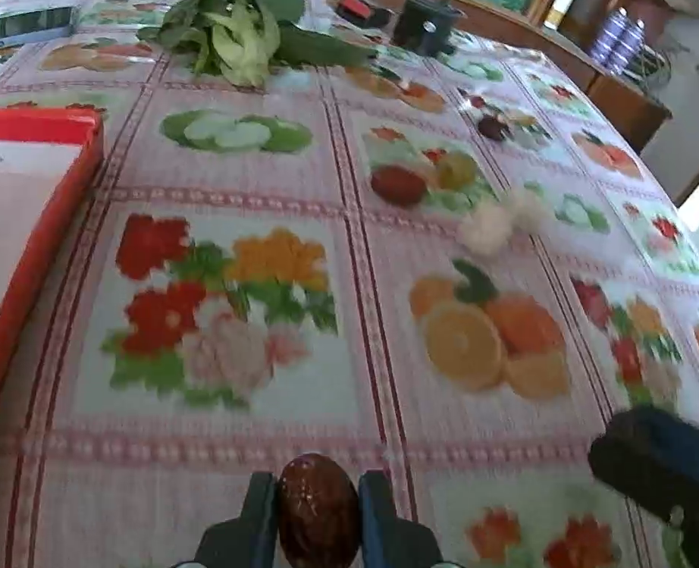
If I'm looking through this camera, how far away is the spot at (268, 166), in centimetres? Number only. 23.7
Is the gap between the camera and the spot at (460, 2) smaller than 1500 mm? yes
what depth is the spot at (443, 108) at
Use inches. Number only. 14.4
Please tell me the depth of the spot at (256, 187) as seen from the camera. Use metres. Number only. 0.223
